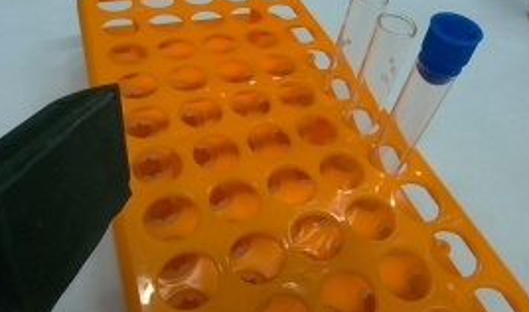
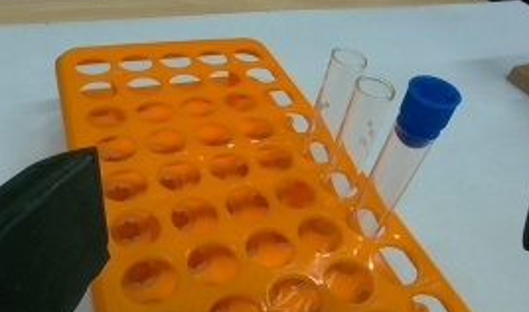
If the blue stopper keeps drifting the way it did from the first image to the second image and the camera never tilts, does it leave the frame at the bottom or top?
bottom

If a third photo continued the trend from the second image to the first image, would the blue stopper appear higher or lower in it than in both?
higher

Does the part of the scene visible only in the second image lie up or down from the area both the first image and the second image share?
up

